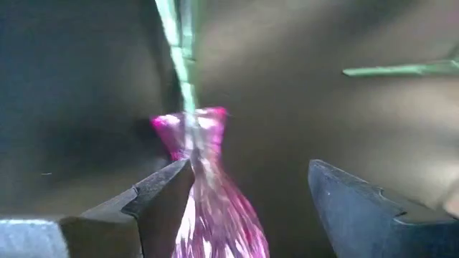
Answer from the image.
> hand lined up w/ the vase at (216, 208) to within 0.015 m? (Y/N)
N.
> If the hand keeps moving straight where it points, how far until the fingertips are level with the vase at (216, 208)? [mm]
Something like 7 mm.
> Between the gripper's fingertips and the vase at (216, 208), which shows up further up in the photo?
The gripper's fingertips are further up in the photo.
